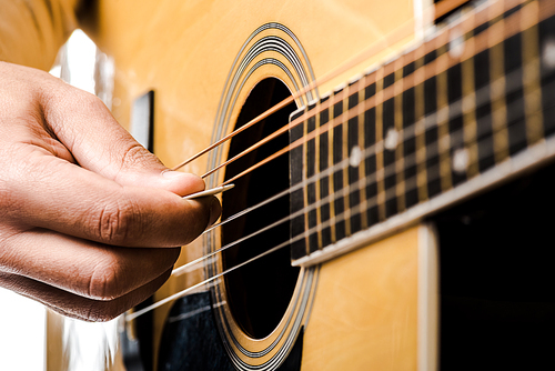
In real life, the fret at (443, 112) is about 1.8 inches long.
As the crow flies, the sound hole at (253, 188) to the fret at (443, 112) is 5.2 inches.
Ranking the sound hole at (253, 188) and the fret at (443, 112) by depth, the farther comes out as the sound hole.
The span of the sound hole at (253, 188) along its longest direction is 4.6 inches.
